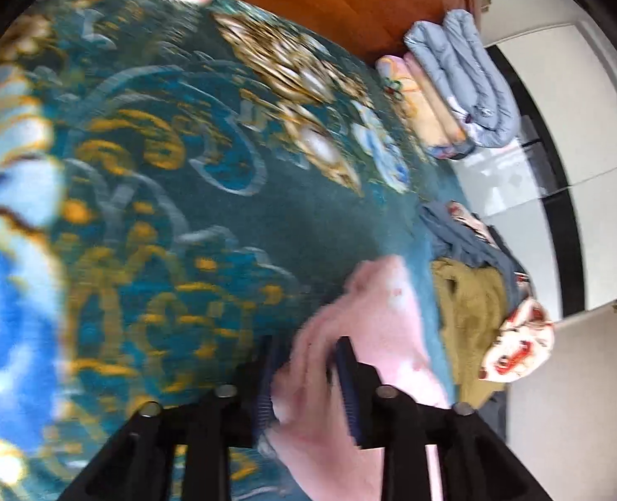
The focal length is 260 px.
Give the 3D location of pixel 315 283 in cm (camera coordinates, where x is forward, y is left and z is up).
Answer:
(17.1, -0.5, -2.2)

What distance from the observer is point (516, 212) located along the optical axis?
1.335 m

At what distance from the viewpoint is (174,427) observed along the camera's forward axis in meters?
0.058

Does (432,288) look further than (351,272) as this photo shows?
Yes

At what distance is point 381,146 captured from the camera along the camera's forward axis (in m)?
0.416

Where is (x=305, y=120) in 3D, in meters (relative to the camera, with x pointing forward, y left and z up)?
(0.250, 0.003, 0.140)

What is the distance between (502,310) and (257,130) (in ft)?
1.519

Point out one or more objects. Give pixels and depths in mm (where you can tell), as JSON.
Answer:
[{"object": "teal blanket", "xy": [307, 223], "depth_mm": 189}, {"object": "orange wooden headboard", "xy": [340, 10]}]

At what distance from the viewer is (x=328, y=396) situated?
102mm

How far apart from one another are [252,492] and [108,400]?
8.3cm

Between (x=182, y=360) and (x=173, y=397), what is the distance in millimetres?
17

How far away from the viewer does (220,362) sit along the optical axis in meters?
0.103

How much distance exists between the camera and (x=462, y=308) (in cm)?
38.5

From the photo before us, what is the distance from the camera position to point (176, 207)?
0.377 feet

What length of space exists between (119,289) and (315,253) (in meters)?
0.130

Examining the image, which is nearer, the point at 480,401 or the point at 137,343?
the point at 137,343

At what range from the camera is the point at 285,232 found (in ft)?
0.548

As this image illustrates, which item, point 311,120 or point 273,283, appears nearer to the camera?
point 273,283
